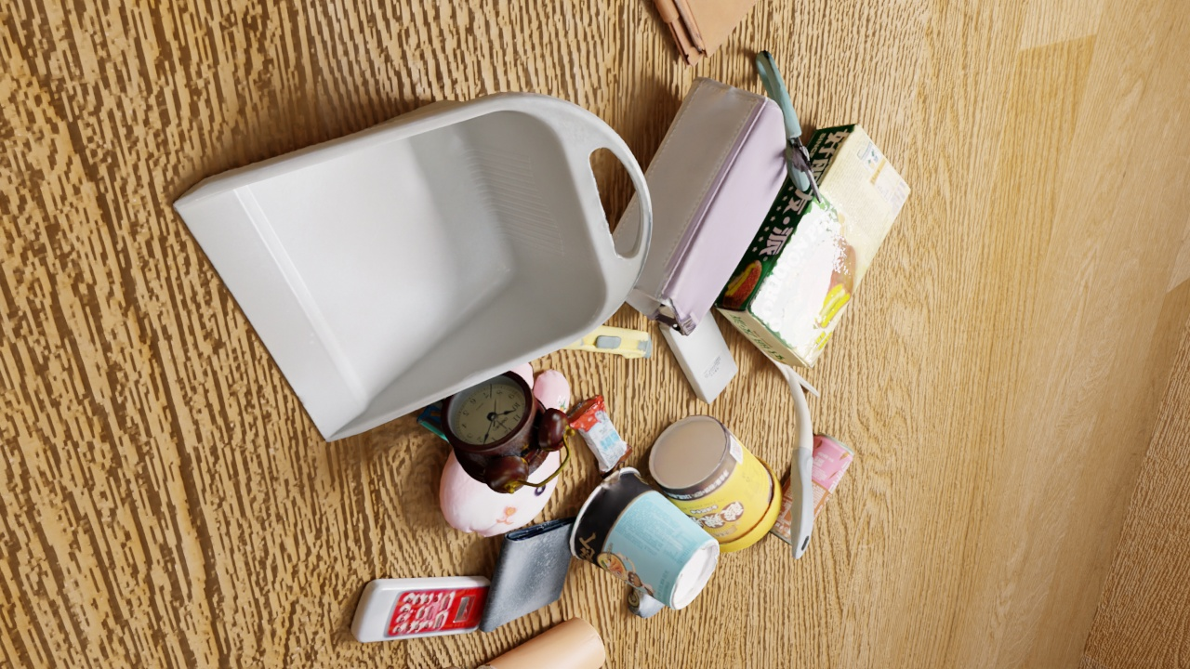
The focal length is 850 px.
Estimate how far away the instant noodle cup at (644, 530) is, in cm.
85.5
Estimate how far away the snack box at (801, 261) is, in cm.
90.3
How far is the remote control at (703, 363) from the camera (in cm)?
90.2
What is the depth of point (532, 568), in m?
0.824
